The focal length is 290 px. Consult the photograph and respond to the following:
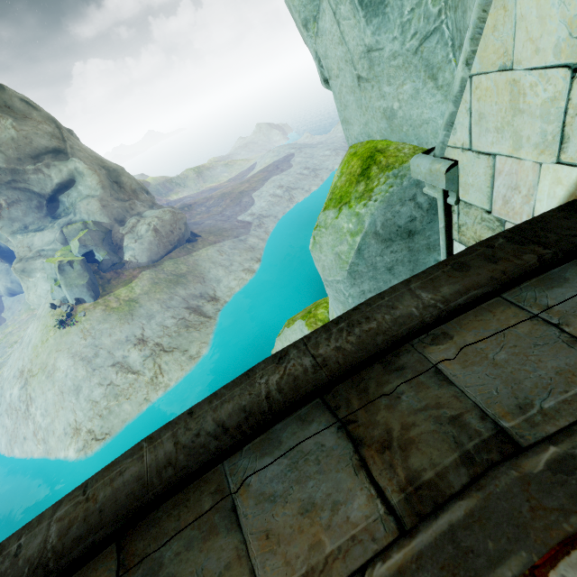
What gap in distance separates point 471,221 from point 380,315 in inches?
58.3

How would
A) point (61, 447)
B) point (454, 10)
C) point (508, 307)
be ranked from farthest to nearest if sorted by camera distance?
point (61, 447), point (454, 10), point (508, 307)

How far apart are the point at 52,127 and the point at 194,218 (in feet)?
61.7

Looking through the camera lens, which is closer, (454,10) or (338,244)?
(454,10)

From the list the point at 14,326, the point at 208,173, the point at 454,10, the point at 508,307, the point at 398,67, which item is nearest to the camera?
the point at 508,307

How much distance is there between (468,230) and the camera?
2.29 meters

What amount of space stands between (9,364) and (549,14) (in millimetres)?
39164

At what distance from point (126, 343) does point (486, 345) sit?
28.3 metres

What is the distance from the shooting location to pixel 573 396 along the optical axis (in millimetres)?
892

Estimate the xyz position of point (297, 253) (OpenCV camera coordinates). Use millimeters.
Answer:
(1156, -4237, 35219)

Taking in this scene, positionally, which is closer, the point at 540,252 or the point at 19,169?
the point at 540,252

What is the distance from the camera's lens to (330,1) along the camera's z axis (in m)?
2.72

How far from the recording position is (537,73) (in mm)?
1338

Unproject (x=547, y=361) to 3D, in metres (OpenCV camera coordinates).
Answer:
(0.89, 0.25, 0.99)

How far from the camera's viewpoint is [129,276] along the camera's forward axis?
28922 millimetres

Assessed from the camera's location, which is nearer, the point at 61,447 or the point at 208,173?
the point at 61,447

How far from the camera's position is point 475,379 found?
1033 mm

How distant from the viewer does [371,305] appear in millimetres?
1373

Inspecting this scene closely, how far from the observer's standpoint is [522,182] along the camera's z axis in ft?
5.43

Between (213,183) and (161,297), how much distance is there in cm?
4336

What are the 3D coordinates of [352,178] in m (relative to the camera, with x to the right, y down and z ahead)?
(0.75, -1.30, 3.41)

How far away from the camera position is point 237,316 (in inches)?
1131

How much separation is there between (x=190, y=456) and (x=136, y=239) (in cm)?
3355
